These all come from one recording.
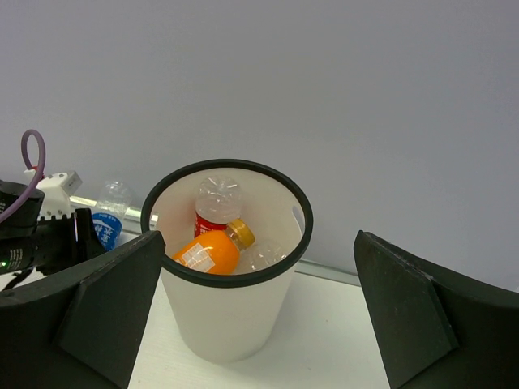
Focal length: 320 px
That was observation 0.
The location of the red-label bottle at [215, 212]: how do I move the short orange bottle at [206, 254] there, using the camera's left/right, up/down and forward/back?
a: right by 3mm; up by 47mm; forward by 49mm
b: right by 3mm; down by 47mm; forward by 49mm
a: right by 3mm; up by 47mm; forward by 49mm
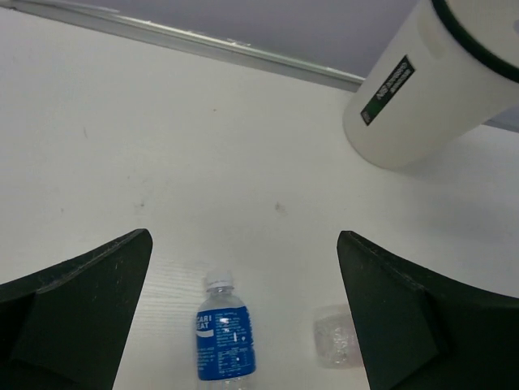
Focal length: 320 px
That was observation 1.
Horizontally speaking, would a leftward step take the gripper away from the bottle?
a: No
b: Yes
a: No
